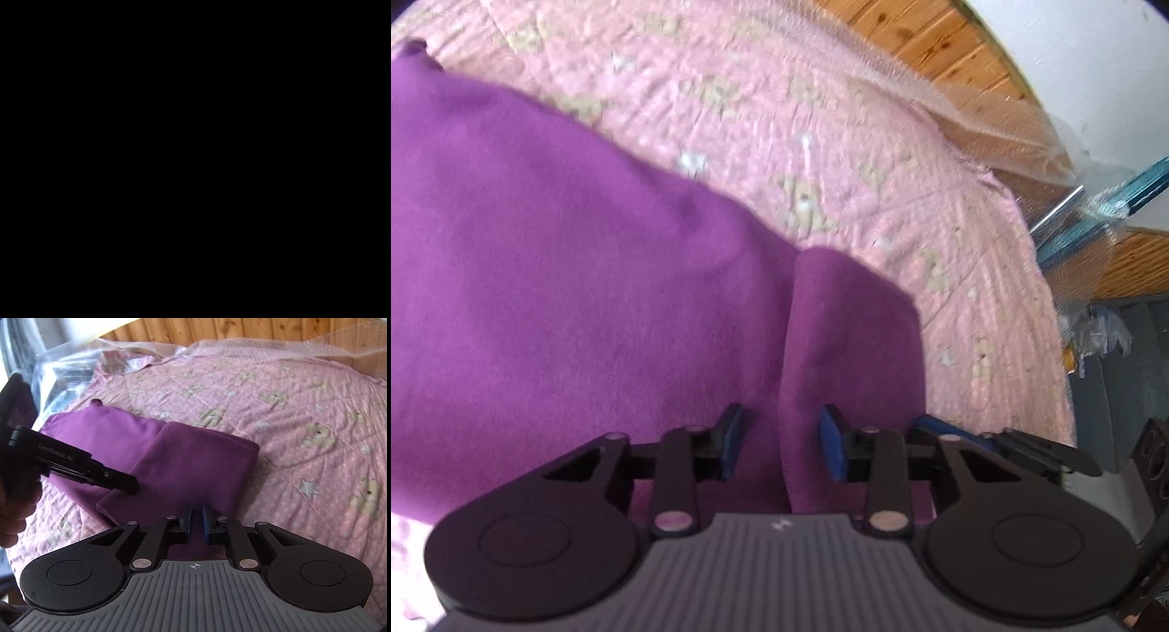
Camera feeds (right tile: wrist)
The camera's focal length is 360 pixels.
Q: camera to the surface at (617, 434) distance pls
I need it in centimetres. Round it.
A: Approx. 10 centimetres
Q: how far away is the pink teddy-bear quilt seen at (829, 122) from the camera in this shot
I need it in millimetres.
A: Approx. 326 millimetres
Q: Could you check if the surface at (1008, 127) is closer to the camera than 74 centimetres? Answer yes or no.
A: Yes
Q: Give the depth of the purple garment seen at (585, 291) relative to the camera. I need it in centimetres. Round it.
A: Approx. 14 centimetres
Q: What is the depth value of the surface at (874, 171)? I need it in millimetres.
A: Approx. 342 millimetres
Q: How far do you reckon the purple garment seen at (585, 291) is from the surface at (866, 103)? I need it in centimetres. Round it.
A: Approx. 44 centimetres
